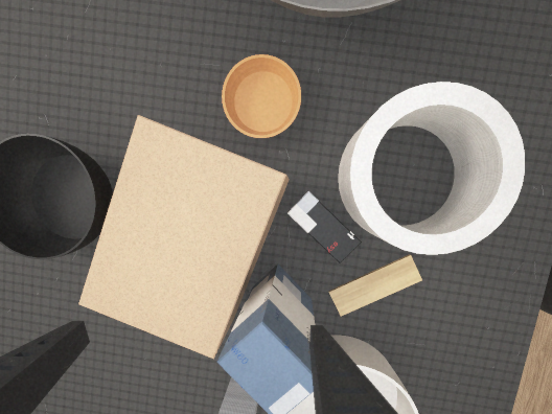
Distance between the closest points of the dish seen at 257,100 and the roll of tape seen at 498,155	4.3 centimeters
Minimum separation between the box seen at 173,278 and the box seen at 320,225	0.8 centimeters
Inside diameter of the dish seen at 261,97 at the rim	5.3 centimeters
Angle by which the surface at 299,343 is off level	90°
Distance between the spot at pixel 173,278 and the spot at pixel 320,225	10.9 centimeters
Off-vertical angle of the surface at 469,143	0°
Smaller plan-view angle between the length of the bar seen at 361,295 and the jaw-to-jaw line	27°
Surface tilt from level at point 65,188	0°
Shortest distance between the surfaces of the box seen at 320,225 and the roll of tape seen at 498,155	0.8 centimeters
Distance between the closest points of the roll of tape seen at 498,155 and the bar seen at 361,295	1.1 centimeters
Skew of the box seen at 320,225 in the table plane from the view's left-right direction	43°
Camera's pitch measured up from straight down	5°
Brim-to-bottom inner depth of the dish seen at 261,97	1.0 centimeters
